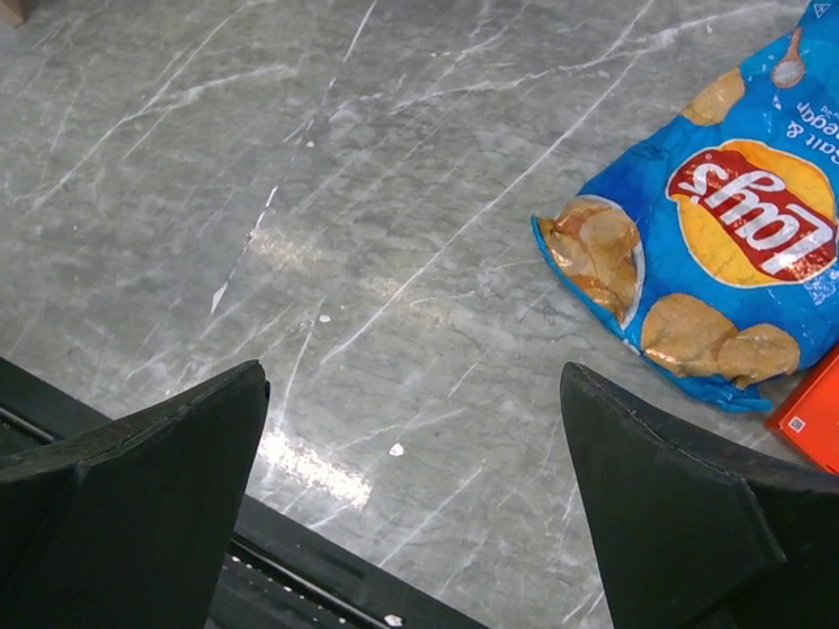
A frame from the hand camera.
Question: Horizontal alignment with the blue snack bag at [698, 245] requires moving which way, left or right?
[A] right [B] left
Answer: A

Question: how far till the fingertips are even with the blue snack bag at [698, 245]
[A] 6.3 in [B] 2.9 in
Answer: A

